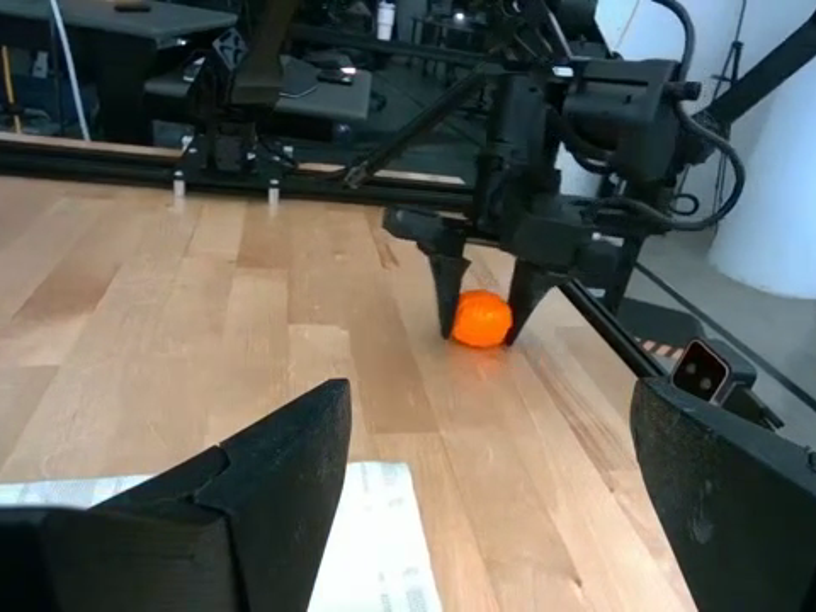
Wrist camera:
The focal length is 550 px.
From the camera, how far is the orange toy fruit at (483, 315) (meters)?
Approx. 0.440 meters
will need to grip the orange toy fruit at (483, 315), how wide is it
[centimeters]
Approx. 4.6 centimeters
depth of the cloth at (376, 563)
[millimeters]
Approx. 254 millimeters
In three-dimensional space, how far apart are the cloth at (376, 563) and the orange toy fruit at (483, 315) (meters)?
Approx. 0.228 meters
